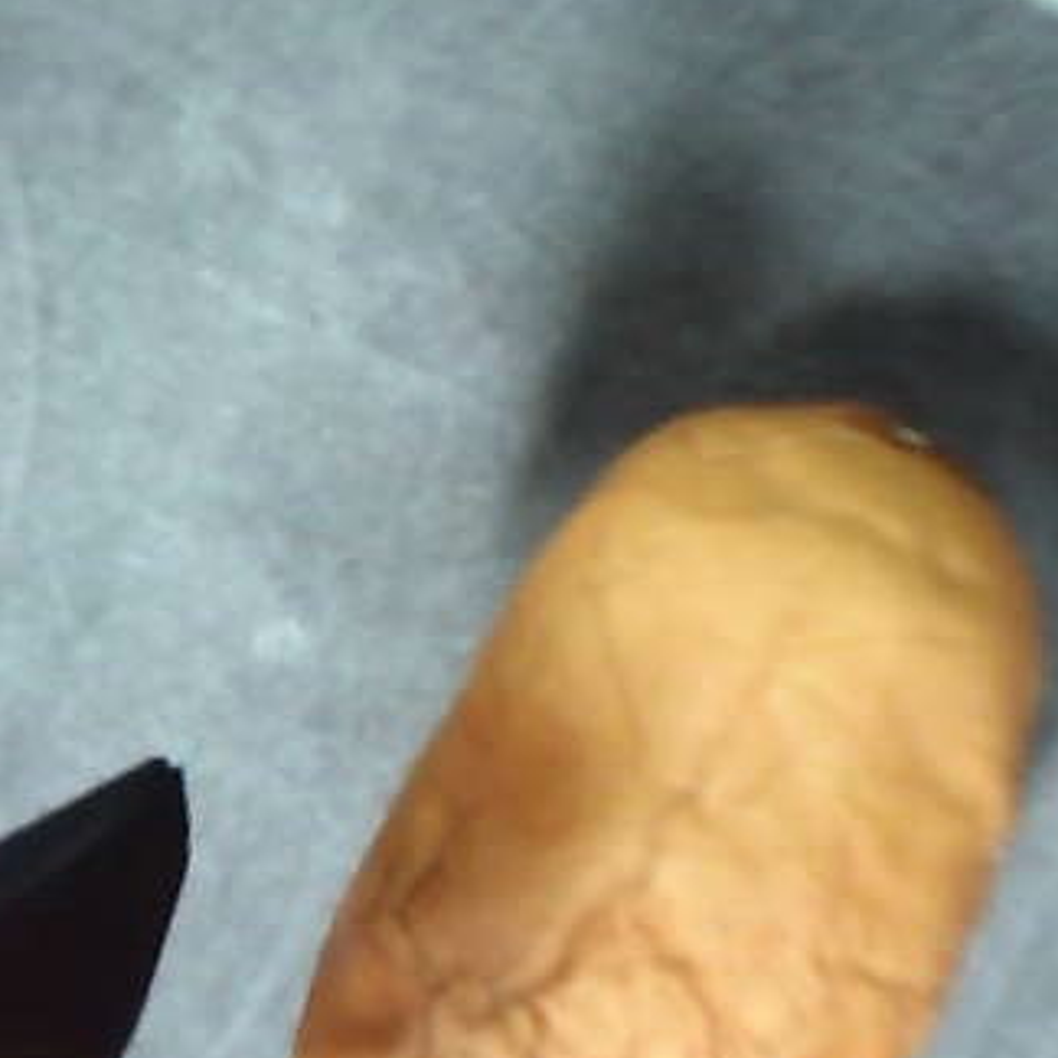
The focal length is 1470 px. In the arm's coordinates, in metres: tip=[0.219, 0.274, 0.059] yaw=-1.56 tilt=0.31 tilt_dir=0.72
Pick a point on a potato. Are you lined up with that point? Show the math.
Potato: pixel (684, 831)
Spot straight below the gripper: (740, 802)
Error right in the image ≈ -0.002 m
Error up in the image ≈ 0.002 m
Image right, in the arm's axes = (cos(yaw), sin(yaw)) = (cos(-1.56), sin(-1.56)) = (0.011, -1.000)
Image up, in the arm's axes = (-sin(yaw), cos(yaw)) = (1.000, 0.011)
Move = error right × image right + error up × image up = -0.002 × (0.011, -1.000) + 0.002 × (1.000, 0.011) = (0.002, 0.002) m
New position = tip + move = (0.219, 0.274) + (0.002, 0.002) = (0.221, 0.276) m
Length of the move = √(0.002² + 0.002²) = 0.003 m
Lined up (within 0.02 m)? 0.003 < 0.02, so yes
